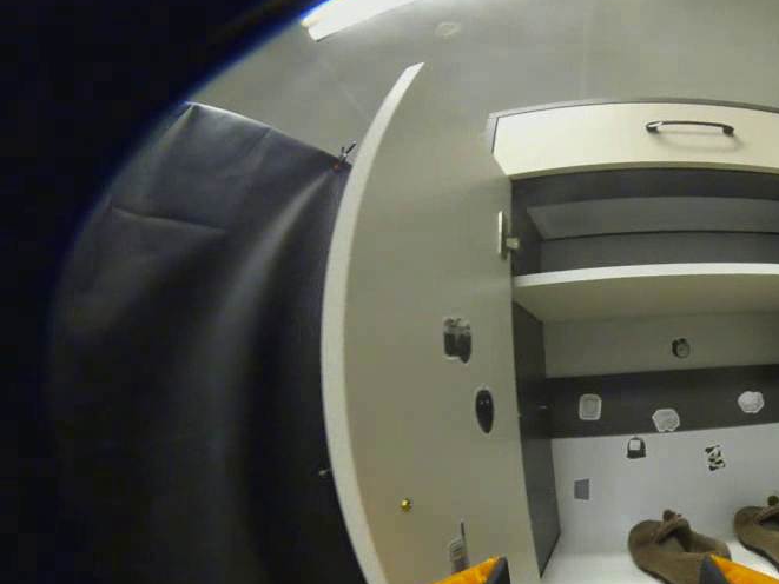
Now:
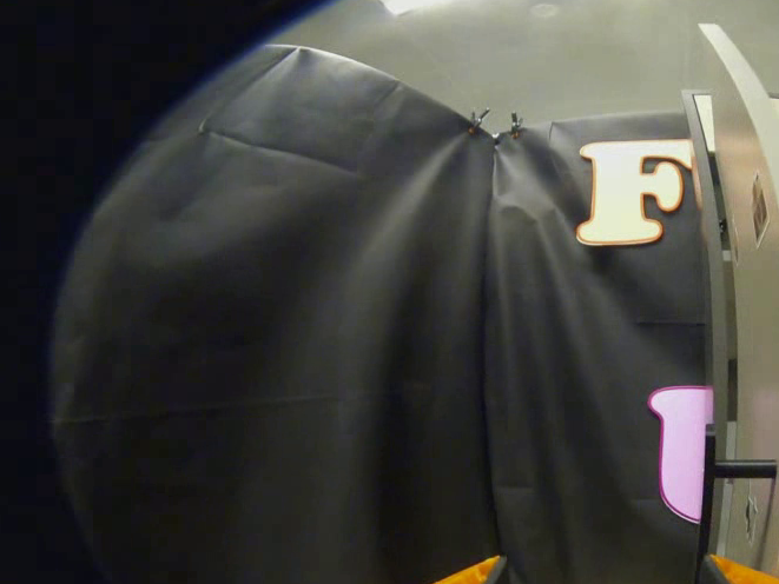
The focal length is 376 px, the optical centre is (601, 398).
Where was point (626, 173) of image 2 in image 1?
hidden
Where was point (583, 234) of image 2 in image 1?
hidden
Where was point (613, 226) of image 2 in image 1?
hidden
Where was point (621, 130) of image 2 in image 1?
hidden
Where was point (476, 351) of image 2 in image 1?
hidden
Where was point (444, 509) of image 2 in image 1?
[317, 529]
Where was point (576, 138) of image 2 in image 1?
hidden
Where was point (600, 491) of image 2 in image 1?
hidden
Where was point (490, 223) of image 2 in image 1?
hidden
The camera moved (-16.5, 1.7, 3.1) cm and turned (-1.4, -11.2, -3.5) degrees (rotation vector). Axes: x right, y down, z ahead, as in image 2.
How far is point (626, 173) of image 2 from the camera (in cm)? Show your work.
Same point in image 1: hidden, so can't triangulate
Depth by eye ≈ 64.9 cm
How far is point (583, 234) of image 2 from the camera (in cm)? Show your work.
Same point in image 1: hidden, so can't triangulate
Depth by eye ≈ 67.8 cm
